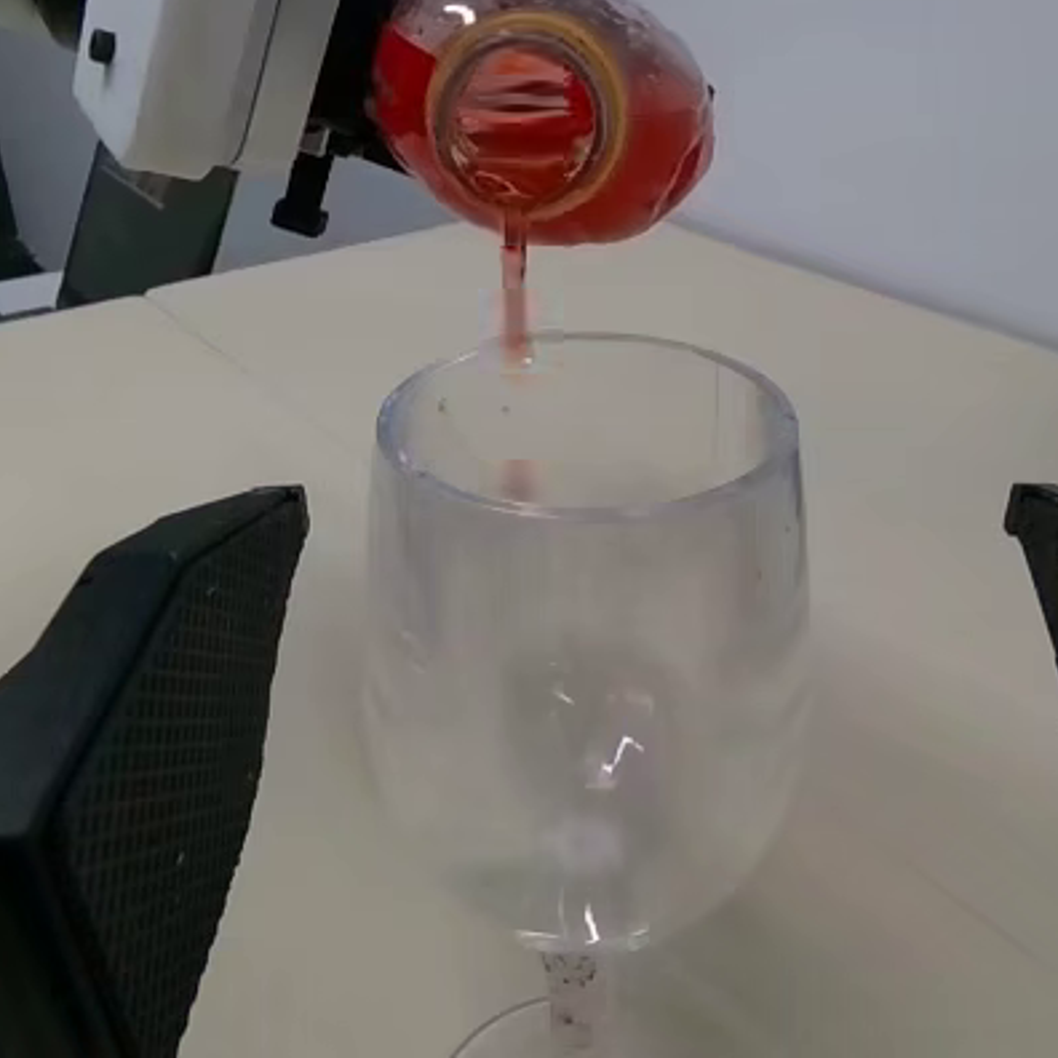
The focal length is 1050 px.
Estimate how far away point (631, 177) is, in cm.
17.8
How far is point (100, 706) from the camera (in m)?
0.062
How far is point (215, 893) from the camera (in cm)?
7.5
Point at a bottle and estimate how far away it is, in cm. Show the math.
Position in the image: (597, 89)
Opposite edges: (396, 8), (682, 199)
Apparent size = √((682 − 396)² + (199 − 8)²) = 344 px
Actual size ≈ 6.0 cm
Distance = focal length × actual size ÷ apparent size = 1050 × 6.0 ÷ 344 = 18.3 cm
